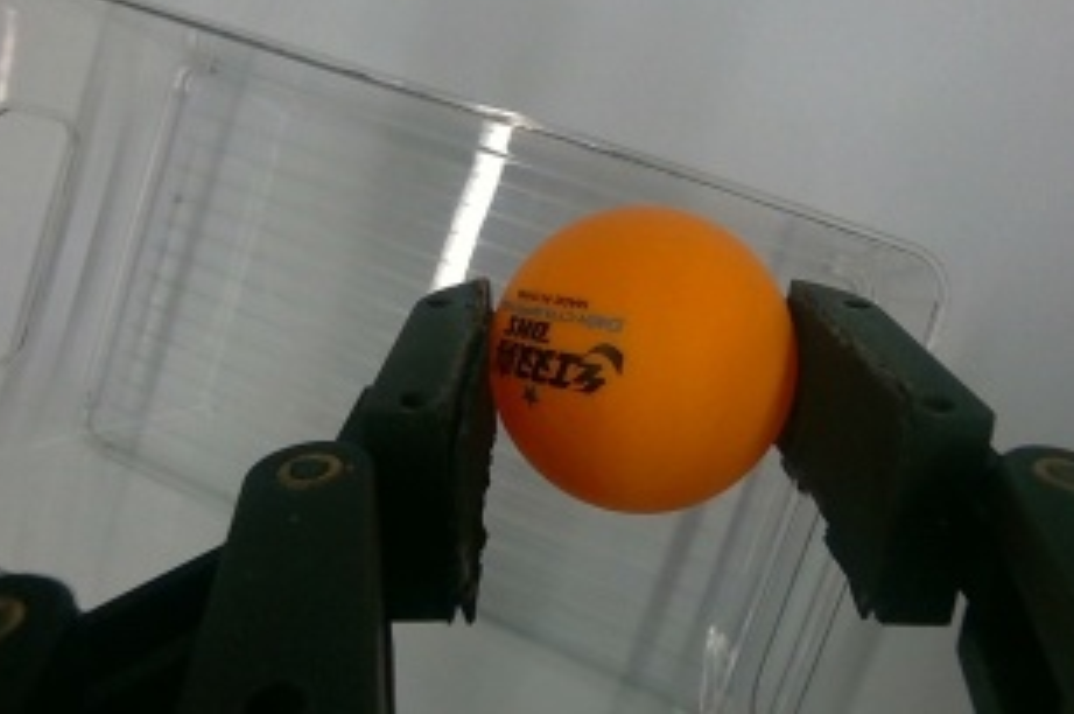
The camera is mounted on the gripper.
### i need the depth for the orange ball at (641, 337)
Depth: 75 mm.

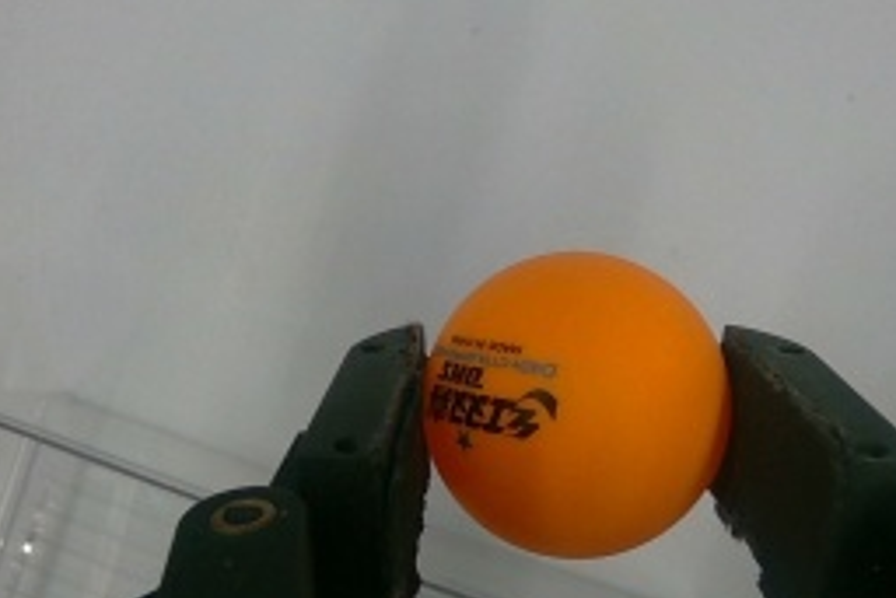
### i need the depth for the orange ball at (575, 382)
Depth: 75 mm.

